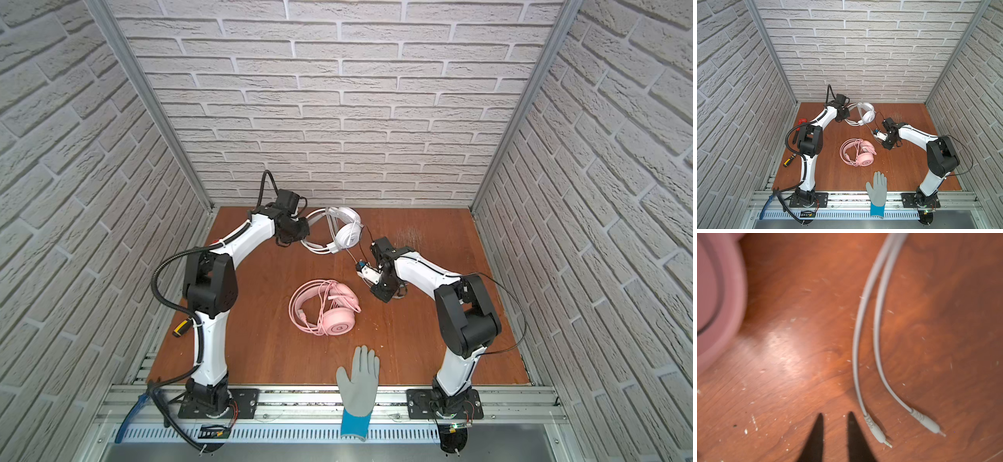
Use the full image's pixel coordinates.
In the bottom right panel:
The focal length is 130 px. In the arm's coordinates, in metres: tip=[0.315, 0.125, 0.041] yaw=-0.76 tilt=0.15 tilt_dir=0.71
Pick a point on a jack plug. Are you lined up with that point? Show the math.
Jack plug: pixel (877, 433)
Where the gripper would land: (833, 390)
Offset right in the picture ~ 0.045 m
Offset up in the picture ~ -0.044 m
Picture right, in the arm's axes = (cos(yaw), sin(yaw)) = (cos(-0.76), sin(-0.76)) = (0.725, -0.689)
Picture up, in the arm's axes = (-sin(yaw), cos(yaw)) = (0.689, 0.725)
Move = offset right * picture right + offset up * picture up = 0.045 * (0.725, -0.689) + (-0.044) * (0.689, 0.725) = (0.002, -0.063) m
New position = tip + move = (0.315, 0.125) + (0.002, -0.063) = (0.317, 0.062) m
Length of the move = sqrt(0.002**2 + (-0.063)**2) = 0.063 m
Lined up (within 0.02 m)? 0.063 >= 0.02, so no
